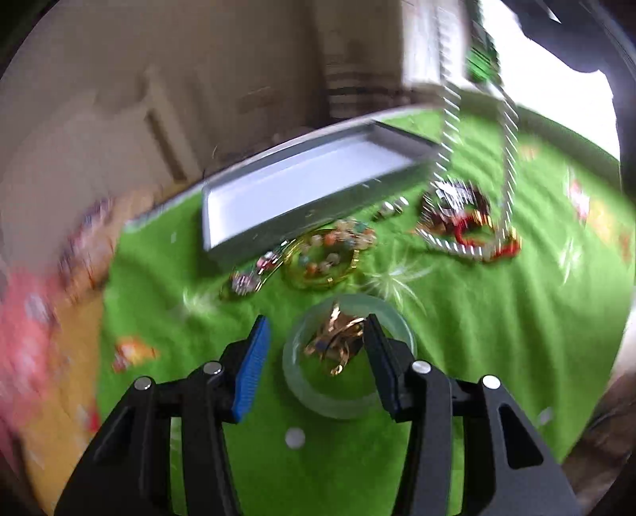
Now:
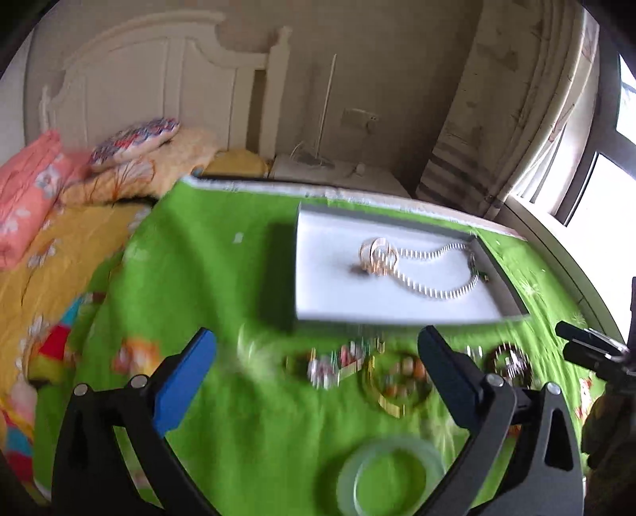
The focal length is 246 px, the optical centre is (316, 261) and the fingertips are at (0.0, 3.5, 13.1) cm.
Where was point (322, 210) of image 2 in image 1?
[227, 179]
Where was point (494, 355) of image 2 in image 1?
[422, 199]
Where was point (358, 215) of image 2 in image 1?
[260, 164]
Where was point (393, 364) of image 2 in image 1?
[305, 247]
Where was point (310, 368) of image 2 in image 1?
[234, 283]
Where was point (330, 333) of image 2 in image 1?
[250, 256]
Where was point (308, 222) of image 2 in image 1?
[218, 194]
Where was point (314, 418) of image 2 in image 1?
[251, 321]
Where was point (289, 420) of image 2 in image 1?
[232, 332]
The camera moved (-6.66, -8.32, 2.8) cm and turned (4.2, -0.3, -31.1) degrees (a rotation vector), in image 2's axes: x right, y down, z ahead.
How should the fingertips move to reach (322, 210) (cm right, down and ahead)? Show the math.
Same point in image 1: (227, 179)
Lens distortion: too large to triangulate
Depth ≈ 30.5 cm
Right of the camera = (x - centre x) * depth / focal length = (322 - 316) * 30.5 / 246 = 0.7 cm
Down from the camera = (y - centre y) * depth / focal length = (210 - 261) * 30.5 / 246 = -6.3 cm
From the fingertips = (right, down, depth) - fingertips = (0.7, -6.3, 30.5) - (0.0, 3.5, 13.1) = (0.7, -9.8, 17.4) cm
Between the fingers? no
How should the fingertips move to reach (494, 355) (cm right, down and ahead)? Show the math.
Same point in image 1: (422, 199)
Lens distortion: too large to triangulate
Depth ≈ 19.7 cm
Right of the camera ≈ 19.0 cm
Down from the camera ≈ 10.0 cm
From the fingertips = (right, down, depth) - fingertips = (19.0, 10.0, 19.7) - (0.0, 3.5, 13.1) = (19.0, 6.5, 6.6) cm
Between the fingers? no
